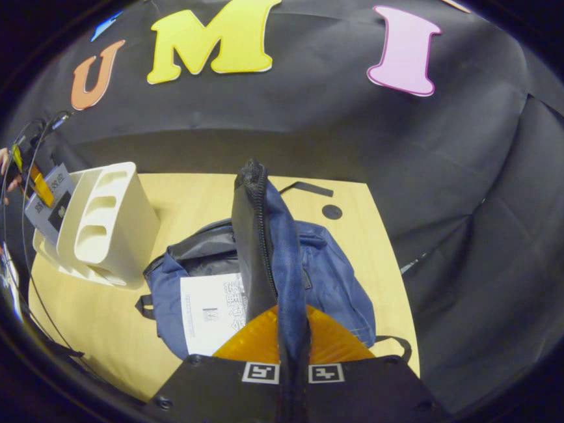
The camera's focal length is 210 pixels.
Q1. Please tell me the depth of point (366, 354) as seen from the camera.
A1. 7.1 centimetres

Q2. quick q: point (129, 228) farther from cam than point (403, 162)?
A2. nope

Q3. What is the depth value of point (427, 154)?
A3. 51.7 centimetres

